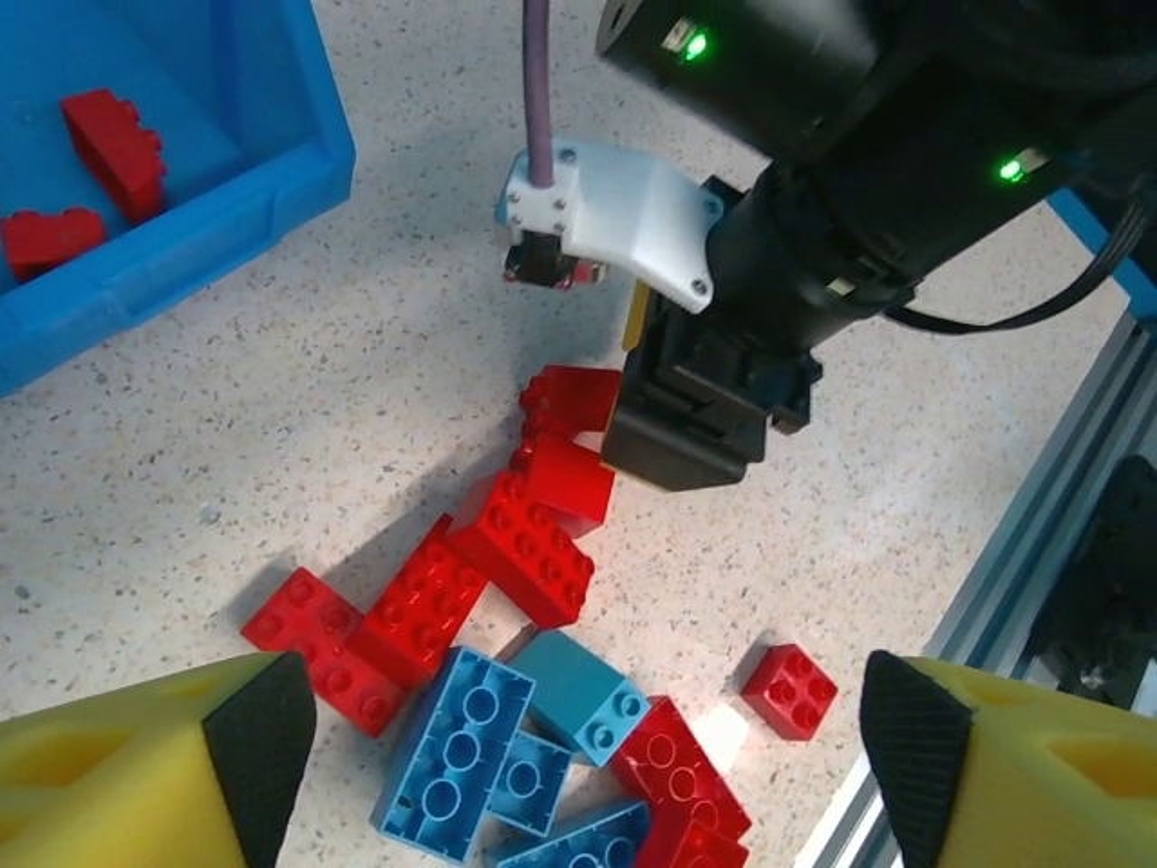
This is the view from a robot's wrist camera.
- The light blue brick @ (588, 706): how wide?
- 34 mm
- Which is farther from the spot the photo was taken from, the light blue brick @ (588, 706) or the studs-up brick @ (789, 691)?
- The studs-up brick
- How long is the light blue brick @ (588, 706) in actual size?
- 54 mm
